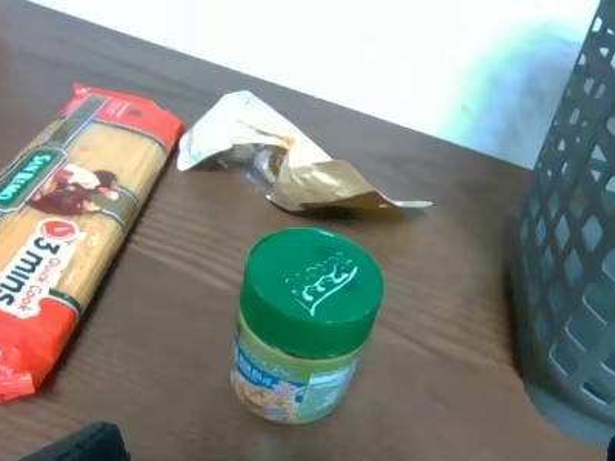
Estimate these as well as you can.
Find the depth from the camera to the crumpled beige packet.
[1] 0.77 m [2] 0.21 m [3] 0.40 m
3
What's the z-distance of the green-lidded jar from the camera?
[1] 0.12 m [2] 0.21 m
2
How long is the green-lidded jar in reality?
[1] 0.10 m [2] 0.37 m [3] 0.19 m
1
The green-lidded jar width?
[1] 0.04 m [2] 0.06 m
2
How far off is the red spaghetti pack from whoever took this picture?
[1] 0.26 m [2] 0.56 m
1
